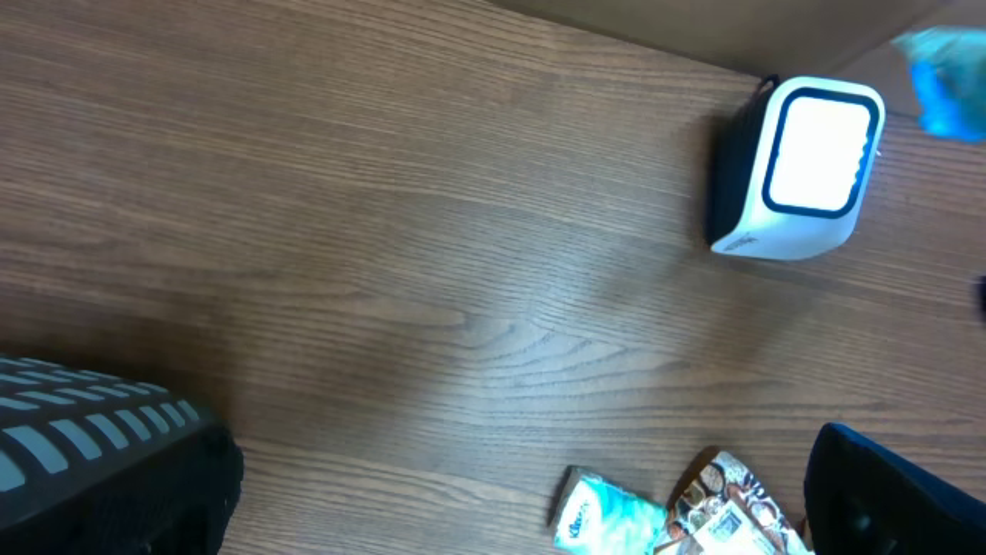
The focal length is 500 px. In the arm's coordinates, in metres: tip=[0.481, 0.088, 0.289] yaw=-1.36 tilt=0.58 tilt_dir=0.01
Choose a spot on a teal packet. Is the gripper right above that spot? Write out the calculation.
Teal packet: pixel (607, 523)
Spot straight below the gripper: (444, 363)
Error right in the picture ≈ 0.119 m
Error up in the picture ≈ -0.112 m
Picture right, in the arm's axes = (cos(yaw), sin(yaw)) = (cos(-1.36), sin(-1.36)) = (0.209, -0.978)
Picture up, in the arm's axes = (-sin(yaw), cos(yaw)) = (0.978, 0.209)
Move = error right × picture right + error up × picture up = 0.119 × (0.209, -0.978) + (-0.112) × (0.978, 0.209) = (-0.085, -0.140) m
Goal = tip + move = (0.481, 0.088) + (-0.085, -0.140) = (0.396, -0.052) m
Length of the move = √((-0.085)² + (-0.140)²) = 0.164 m
Lined up (within 0.02 m)? 0.164 ≥ 0.02, so no
